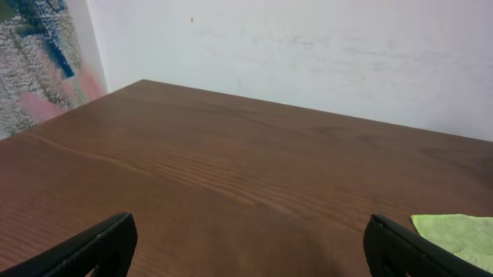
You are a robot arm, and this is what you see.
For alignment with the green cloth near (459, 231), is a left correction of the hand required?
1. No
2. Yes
1

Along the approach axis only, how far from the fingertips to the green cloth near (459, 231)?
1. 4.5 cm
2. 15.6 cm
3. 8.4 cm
2

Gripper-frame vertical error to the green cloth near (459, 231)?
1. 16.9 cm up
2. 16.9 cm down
2

